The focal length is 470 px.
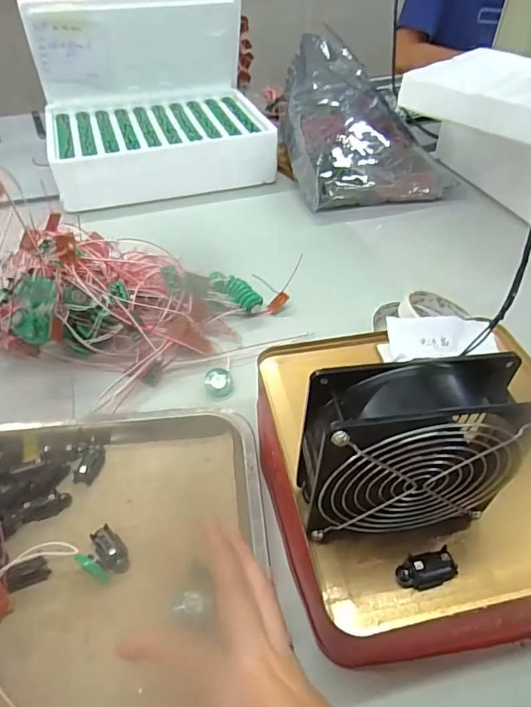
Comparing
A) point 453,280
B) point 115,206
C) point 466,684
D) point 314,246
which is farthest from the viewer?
point 115,206

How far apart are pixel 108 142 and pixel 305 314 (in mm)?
457

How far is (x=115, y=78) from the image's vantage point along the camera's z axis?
0.814 metres

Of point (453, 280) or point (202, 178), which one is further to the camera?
point (202, 178)

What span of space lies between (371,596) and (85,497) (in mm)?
236

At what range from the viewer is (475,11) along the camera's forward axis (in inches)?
46.30

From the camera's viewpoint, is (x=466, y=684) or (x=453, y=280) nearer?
(x=466, y=684)

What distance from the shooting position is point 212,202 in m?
0.757

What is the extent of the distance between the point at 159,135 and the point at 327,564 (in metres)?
0.702

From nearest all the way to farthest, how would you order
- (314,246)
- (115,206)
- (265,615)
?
(265,615) < (314,246) < (115,206)

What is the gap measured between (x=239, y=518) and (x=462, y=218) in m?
0.577

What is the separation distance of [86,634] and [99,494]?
0.338 feet

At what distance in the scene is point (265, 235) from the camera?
67.8cm

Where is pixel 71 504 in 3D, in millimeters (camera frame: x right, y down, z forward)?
(-155, 122, 381)

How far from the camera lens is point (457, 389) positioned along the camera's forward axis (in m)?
0.267

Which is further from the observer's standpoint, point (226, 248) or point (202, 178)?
point (202, 178)

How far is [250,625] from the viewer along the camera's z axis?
249mm

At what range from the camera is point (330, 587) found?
0.286 meters

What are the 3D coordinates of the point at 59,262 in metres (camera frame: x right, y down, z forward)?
(-0.196, -0.086, 0.452)

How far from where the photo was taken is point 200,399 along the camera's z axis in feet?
1.557

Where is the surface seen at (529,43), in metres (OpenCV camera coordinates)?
(0.459, -0.541, 0.827)

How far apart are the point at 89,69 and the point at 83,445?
2.234ft

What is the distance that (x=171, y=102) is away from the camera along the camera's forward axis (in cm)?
87.2
